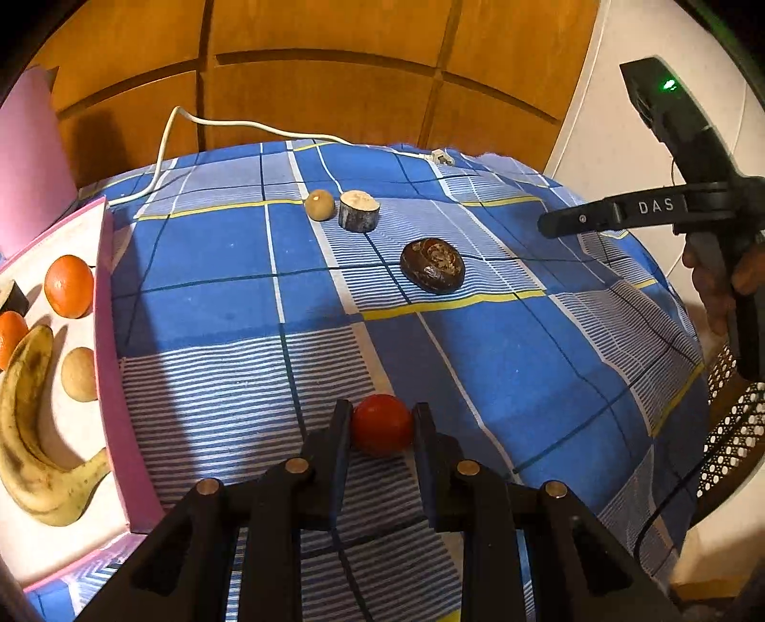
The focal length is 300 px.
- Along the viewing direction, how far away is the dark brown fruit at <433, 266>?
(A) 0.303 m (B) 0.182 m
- (B)
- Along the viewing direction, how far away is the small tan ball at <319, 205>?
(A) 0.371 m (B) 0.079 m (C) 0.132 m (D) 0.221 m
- (D)
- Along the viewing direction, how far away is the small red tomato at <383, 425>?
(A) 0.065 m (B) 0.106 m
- (B)
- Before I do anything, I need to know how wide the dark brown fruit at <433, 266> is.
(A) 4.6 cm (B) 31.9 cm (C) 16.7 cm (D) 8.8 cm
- (A)
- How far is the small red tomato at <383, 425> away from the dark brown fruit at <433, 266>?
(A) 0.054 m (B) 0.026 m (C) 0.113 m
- (C)
